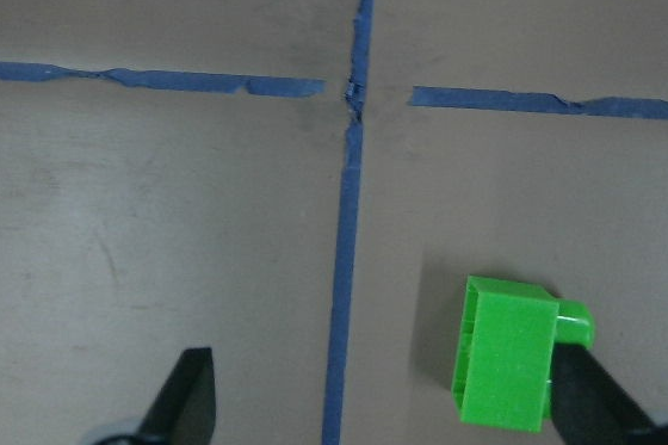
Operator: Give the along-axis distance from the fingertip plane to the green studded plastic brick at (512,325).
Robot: 9.3 centimeters
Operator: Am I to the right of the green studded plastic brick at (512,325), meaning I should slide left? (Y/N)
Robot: N
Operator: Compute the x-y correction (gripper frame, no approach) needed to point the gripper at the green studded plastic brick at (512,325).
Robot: 6.8 centimeters right, 2.9 centimeters down
